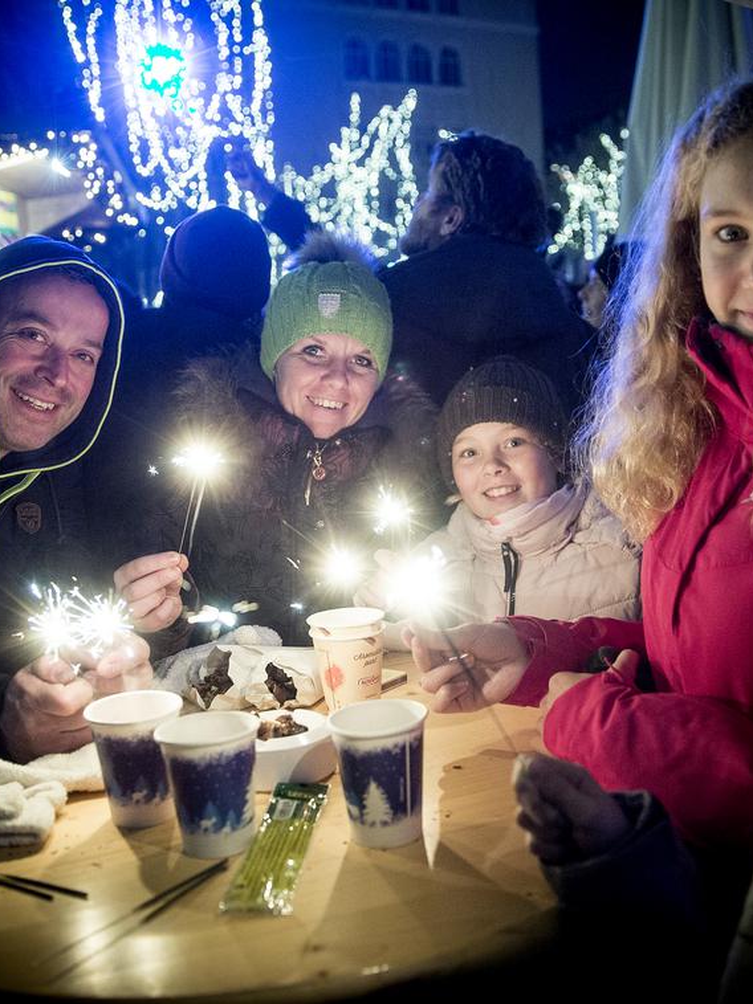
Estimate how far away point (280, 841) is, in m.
1.572
